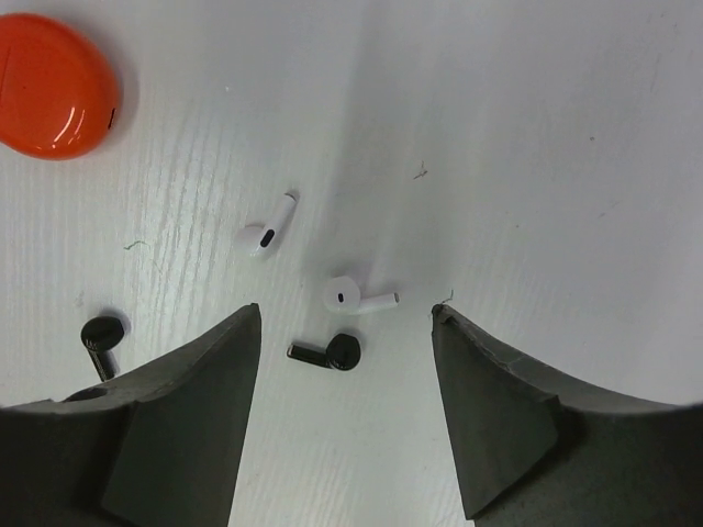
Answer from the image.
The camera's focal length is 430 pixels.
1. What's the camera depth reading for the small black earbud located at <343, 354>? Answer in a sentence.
Looking through the camera, the small black earbud located at <343, 354> is about 19cm away.
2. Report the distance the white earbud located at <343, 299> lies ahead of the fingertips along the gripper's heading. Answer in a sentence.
Along the gripper's pointing direction, the white earbud located at <343, 299> lies ahead of the fingertips by 2cm.
